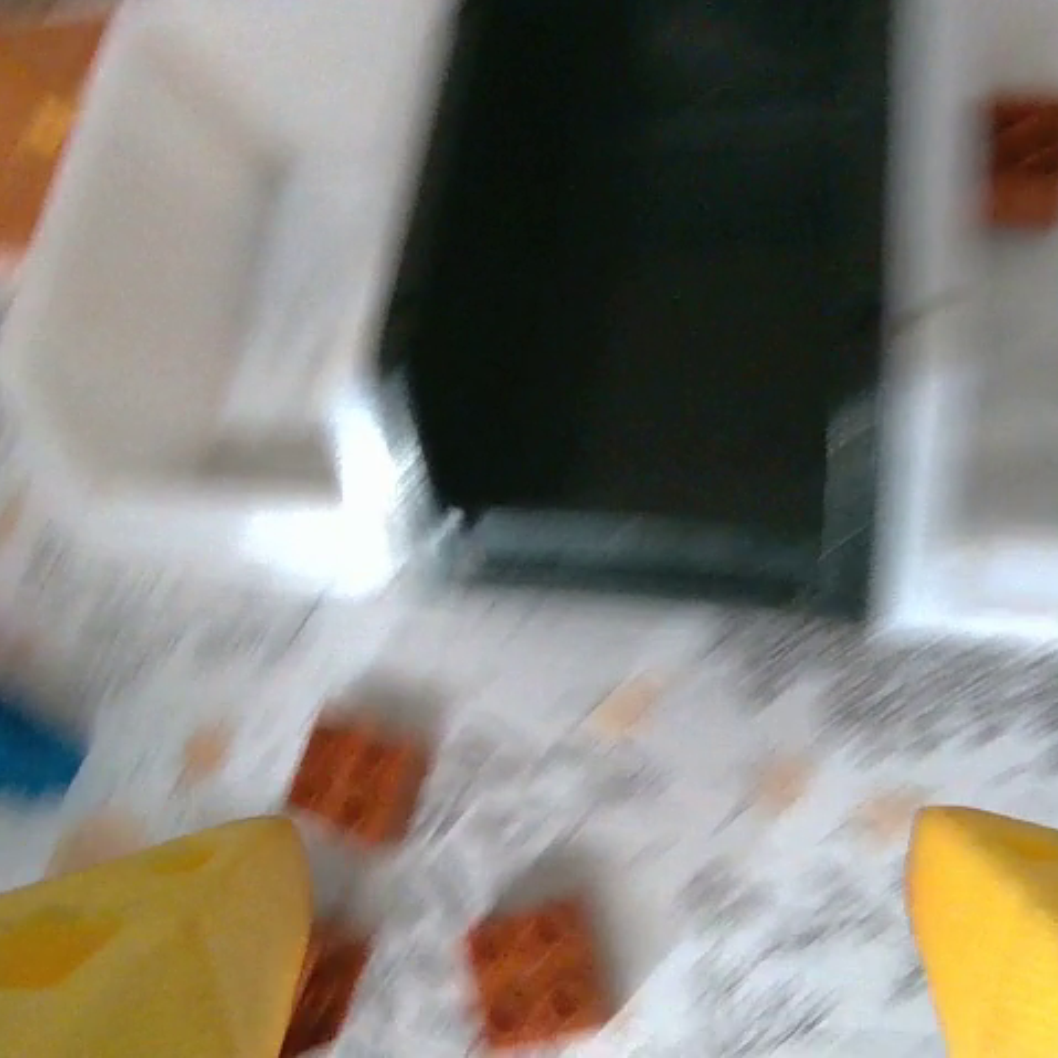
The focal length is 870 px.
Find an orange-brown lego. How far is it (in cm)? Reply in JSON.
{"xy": [535, 959], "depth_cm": 21.1}
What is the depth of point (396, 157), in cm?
22.3
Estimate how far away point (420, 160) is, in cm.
21.9
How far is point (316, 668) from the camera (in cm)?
27.4
